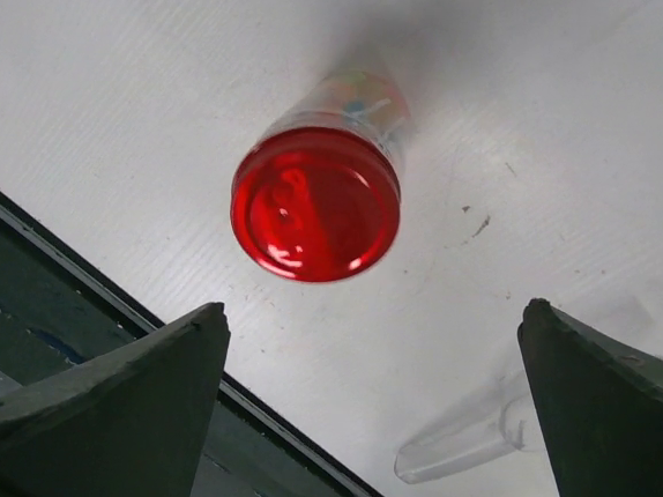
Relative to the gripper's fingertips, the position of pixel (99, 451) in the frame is lower.
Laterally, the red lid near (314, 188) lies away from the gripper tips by 2 cm to the left.
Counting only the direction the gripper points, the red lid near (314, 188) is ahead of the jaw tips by 5 cm.
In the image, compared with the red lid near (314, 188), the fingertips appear lower.
